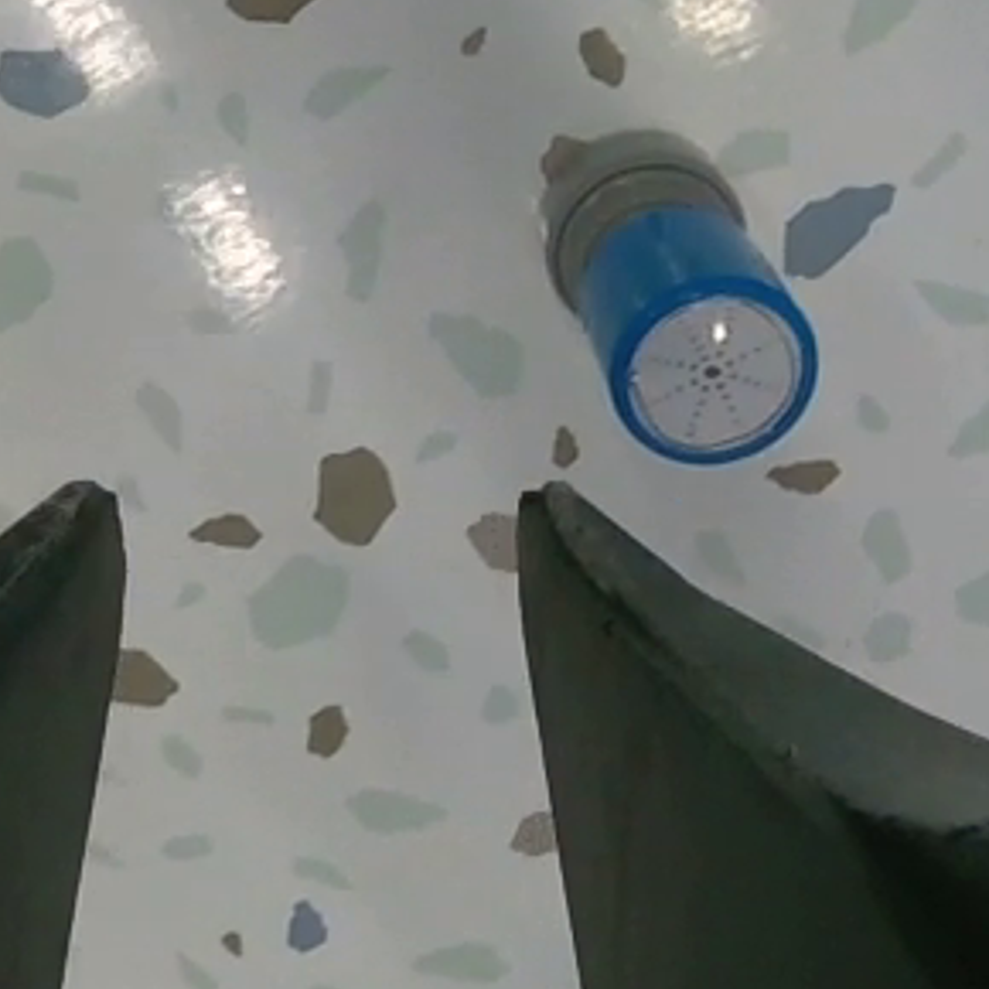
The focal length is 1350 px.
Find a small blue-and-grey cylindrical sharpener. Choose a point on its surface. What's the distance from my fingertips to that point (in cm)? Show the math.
Where the fingertips would meet: at (314, 516), depth ≈ 14.9 cm
Small blue-and-grey cylindrical sharpener: at (704, 349), depth ≈ 17.3 cm
Forward = object depth − fingertip depth = 17.3 − 14.9 = 2.4 cm
Right of the fingertips ≈ 5.0 cm
Down from the fingertips ≈ -1.9 cm
Total distance = √(forward² + right² + down²) = √(2.4² + 5.0² + (-1.9)²) = 5.9 cm
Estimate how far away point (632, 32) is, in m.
0.221
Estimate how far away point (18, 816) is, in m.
0.104
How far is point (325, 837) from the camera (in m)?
0.296
